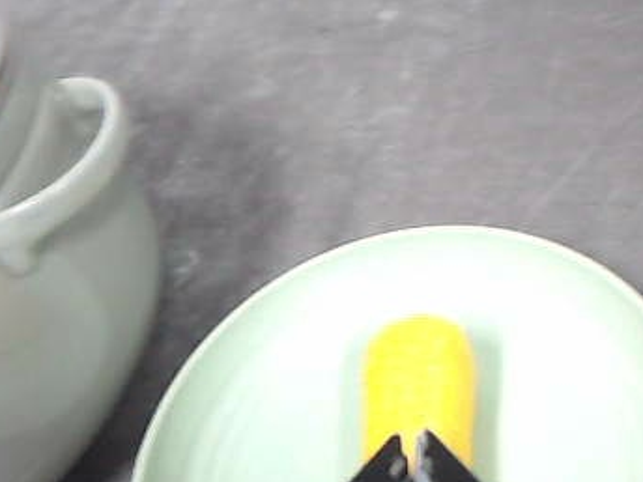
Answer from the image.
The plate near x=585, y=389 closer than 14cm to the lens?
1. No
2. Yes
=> 1. No
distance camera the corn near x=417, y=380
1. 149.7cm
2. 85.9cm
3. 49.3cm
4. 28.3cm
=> 4. 28.3cm
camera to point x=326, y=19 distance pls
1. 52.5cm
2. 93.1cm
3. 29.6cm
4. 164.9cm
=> 1. 52.5cm
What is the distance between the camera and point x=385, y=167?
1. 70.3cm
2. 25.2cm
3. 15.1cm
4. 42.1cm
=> 4. 42.1cm
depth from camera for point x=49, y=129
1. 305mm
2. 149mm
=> 1. 305mm
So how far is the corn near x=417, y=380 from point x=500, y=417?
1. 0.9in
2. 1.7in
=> 2. 1.7in
